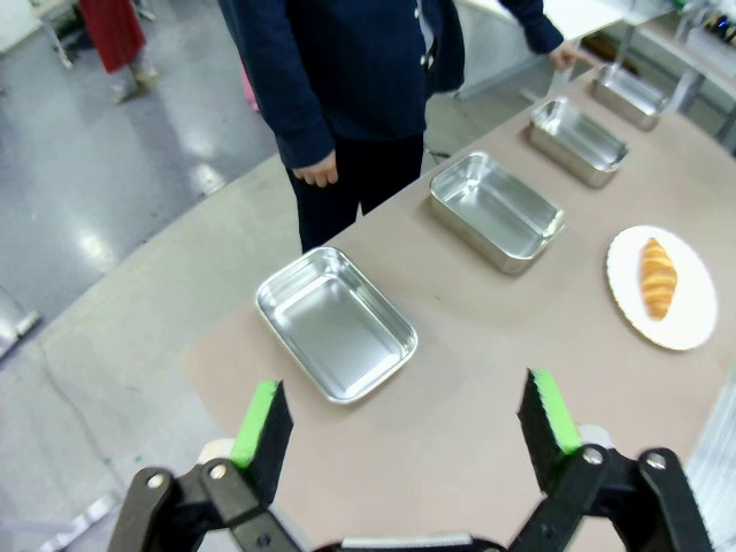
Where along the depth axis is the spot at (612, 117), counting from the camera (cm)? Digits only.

76.4

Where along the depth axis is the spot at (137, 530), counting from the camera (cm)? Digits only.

7.0

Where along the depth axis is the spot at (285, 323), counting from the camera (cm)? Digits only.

52.9

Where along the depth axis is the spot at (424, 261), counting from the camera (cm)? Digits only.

57.8

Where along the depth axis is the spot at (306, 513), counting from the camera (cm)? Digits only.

41.5

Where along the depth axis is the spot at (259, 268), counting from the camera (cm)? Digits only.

164.9

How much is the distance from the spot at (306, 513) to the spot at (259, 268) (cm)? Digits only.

132.7

